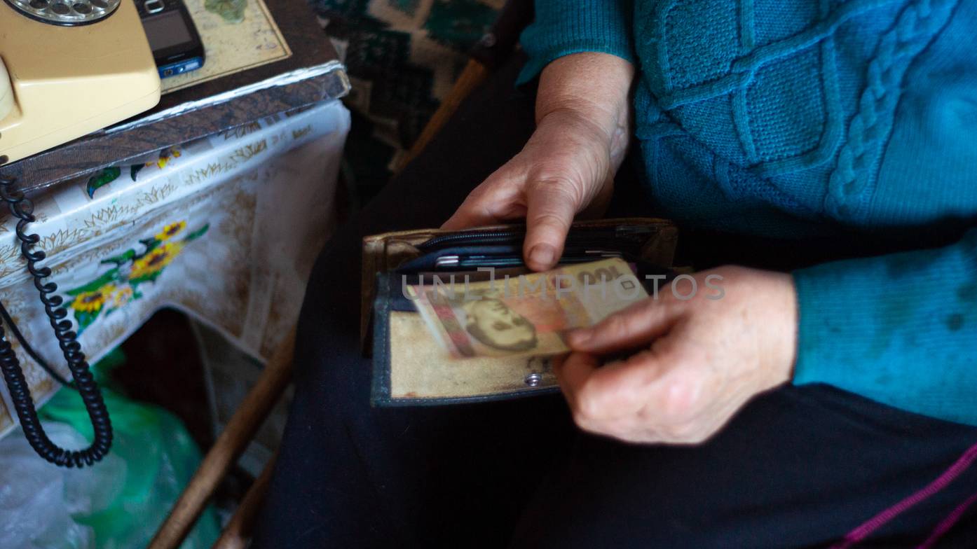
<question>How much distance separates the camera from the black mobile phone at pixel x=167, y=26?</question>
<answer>~84.3 cm.</answer>
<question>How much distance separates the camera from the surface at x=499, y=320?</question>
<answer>~70.5 cm.</answer>
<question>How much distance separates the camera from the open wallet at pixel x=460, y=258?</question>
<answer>~73.5 cm.</answer>
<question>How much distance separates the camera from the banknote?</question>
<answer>~71.4 cm.</answer>
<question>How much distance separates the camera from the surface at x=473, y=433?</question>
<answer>~82.2 cm.</answer>
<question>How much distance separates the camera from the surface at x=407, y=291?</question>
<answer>~69.3 cm.</answer>
